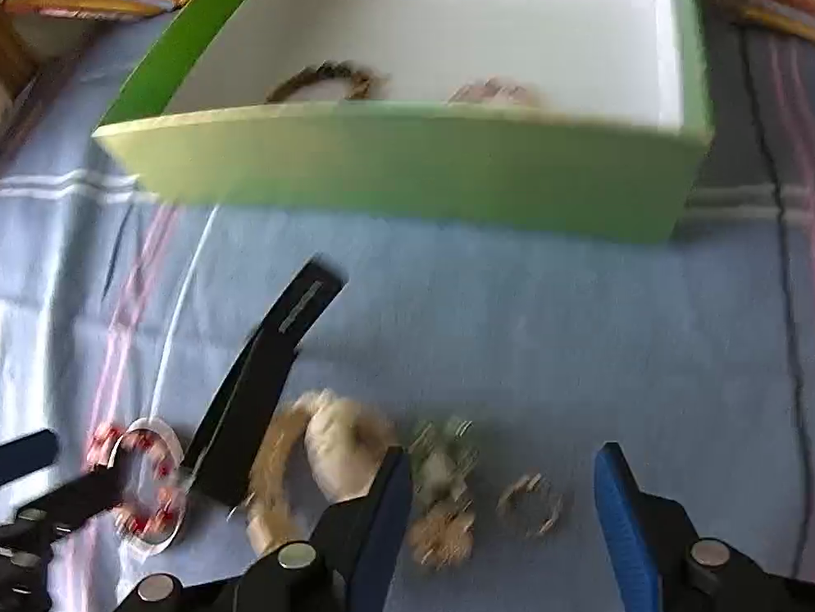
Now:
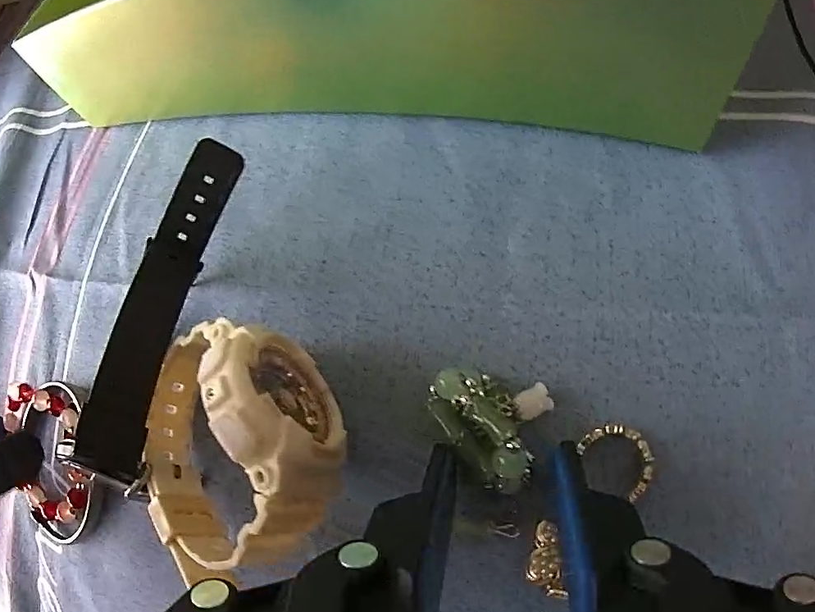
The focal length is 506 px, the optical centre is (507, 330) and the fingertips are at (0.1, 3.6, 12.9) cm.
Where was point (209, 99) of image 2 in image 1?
[271, 195]
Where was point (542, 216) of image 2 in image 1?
[539, 307]
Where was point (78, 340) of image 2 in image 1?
[164, 387]
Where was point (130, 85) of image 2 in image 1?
[200, 177]
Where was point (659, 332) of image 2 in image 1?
[625, 395]
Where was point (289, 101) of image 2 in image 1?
[338, 203]
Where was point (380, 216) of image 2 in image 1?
[419, 304]
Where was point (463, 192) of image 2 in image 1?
[480, 288]
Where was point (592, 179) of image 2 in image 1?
[577, 275]
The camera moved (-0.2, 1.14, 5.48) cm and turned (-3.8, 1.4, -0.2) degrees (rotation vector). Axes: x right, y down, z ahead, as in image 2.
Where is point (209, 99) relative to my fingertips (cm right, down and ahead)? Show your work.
Match in image 1: (271, 195)
Lens distortion: too large to triangulate
Estimated depth: about 15.7 cm
Right of the camera: about -11.6 cm
Down from the camera: about -9.0 cm
Offset = (right, down, depth) - fingertips = (-11.6, -9.0, 15.7) - (0.1, 3.6, 12.9) = (-11.7, -12.6, 2.8) cm
Between the fingers? no
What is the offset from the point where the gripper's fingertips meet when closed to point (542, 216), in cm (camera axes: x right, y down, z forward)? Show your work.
Match in image 1: (539, 307)
Lens distortion: small
With the camera's turn undone = (539, 307) rotated by (3.8, -1.4, 0.2) degrees = (527, 273)
Disparity in y = 273 - 216 = 57 px
Pixels from centre = 273 - 330 = -57 px
Depth = (focal length * move down - pixels from centre * move ahead) / disparity = (506 * 1.14 - (-57) * 5.48) / 57 = (576.84 - (-312.36)) / 57 = 889.2 / 57 = 15.6 cm
Right of the camera = (x - centre x) * depth / focal length = (542 - 507) * 15.6 / 506 = 1.1 cm
Down from the camera = (y - centre y) * depth / focal length = (216 - 330) * 15.6 / 506 = -3.5 cm
Offset = (right, down, depth) - fingertips = (1.1, -3.5, 15.6) - (0.1, 3.6, 12.9) = (1.0, -7.1, 2.7) cm
Between the fingers? no
